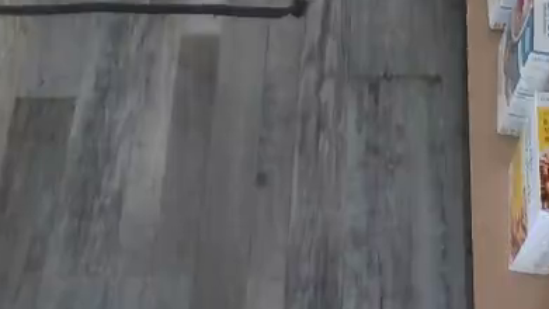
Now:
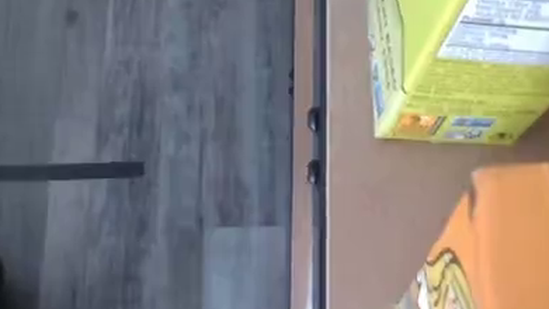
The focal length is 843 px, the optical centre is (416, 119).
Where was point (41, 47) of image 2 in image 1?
[234, 207]
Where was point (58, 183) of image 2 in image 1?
out of view
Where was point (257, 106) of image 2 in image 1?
[433, 263]
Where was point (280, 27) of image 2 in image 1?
[451, 183]
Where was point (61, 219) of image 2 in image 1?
out of view
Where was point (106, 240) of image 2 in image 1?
out of view
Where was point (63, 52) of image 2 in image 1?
[254, 212]
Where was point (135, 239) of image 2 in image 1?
out of view
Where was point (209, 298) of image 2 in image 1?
out of view
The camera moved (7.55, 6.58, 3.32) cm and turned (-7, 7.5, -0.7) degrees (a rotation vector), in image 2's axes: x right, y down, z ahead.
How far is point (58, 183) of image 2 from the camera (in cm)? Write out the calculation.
Match in image 1: out of view, so can't triangulate
Depth by eye: about 97.4 cm
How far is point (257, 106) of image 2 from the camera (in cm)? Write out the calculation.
Match in image 1: (433, 263)
Lens distortion: small
With the camera's turn undone = (433, 263) rotated by (7, -7.5, 0.7) degrees = (322, 159)
Shift in x = 322 - 257 = 65 px
Pixels from centre = 322 - 416 = -94 px
Depth = (focal length * move right - pixels from centre * move ahead) / shift = (843 * 7.55 - (-94) * 3.32) / 65 = (6364.65 - (-312.08)) / 65 = 6676.73 / 65 = 102.7 cm
